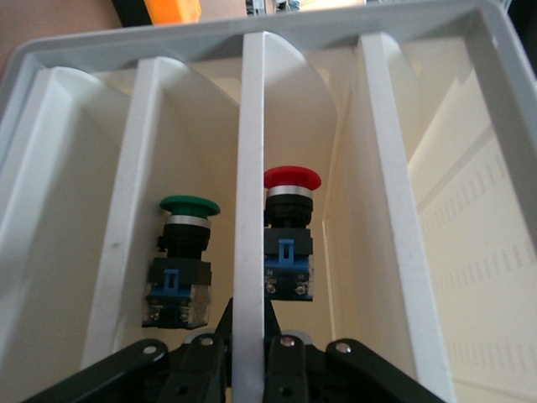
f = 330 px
> Which way would a fan aimed from the red-capped button located at [303, 176] at the green-capped button located at [181, 205] push the air, right or left as seen by the camera?
left
> Suppose the green-capped button located at [181, 205] was accidentally set down in the red-capped button located at [303, 176]'s spot. To return it, should it go left or right in this view?
left
